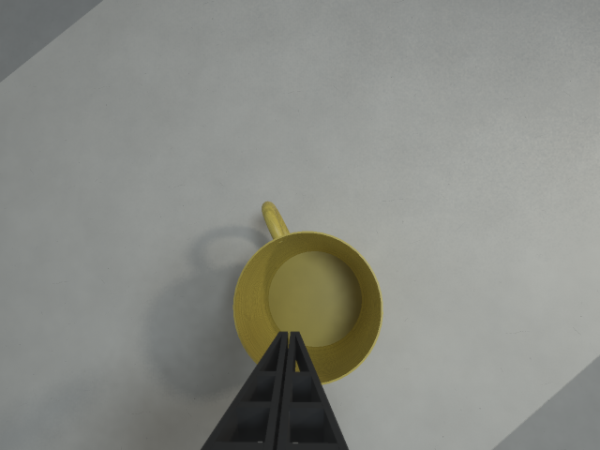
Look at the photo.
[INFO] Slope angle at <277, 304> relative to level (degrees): 0 degrees
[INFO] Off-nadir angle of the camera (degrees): 12 degrees
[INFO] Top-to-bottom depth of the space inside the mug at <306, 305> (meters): 0.085 m
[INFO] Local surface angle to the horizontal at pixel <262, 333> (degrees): 86 degrees
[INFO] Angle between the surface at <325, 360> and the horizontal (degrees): 86 degrees
